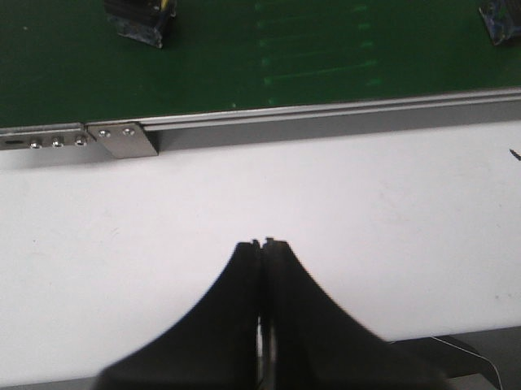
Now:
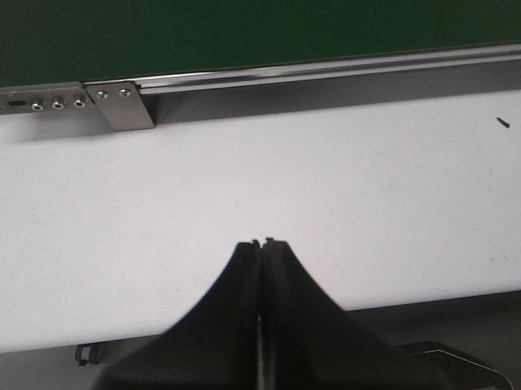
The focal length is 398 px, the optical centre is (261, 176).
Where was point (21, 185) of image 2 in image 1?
[22, 217]
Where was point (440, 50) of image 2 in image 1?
[458, 90]
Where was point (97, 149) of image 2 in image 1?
[98, 179]
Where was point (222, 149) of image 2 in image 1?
[228, 179]
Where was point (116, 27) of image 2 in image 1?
[117, 59]
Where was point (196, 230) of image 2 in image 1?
[201, 265]
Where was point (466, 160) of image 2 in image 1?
[476, 194]
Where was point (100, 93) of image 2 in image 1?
[102, 133]
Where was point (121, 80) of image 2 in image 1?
[125, 121]
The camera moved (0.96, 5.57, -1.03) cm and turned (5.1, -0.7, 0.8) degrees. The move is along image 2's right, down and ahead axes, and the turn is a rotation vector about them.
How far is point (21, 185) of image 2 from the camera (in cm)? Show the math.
Match in image 1: (22, 217)
Lens distortion: small
With the camera's turn undone = (22, 217) rotated by (-5.1, 0.7, -0.8) degrees = (26, 256)
Parallax in y = 256 - 185 = 71 px
Pixels from centre = 256 - 176 = 80 px
Depth = (focal length * move down - pixels from centre * move ahead) / parallax = (398 * 5.57 - 80 * (-1.03)) / 71 = (2216.86 - (-82.4)) / 71 = 2299.26 / 71 = 32.4 cm
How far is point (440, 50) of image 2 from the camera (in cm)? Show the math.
Match in image 1: (458, 90)
Lens distortion: small
With the camera's turn undone = (458, 90) rotated by (-5.1, 0.7, -0.8) degrees = (460, 123)
Parallax in y = 123 - 50 = 73 px
Pixels from centre = 123 - 176 = -53 px
Depth = (focal length * move down - pixels from centre * move ahead) / parallax = (398 * 5.57 - (-53) * (-1.03)) / 73 = (2216.86 - 54.59) / 73 = 2162.27 / 73 = 29.6 cm
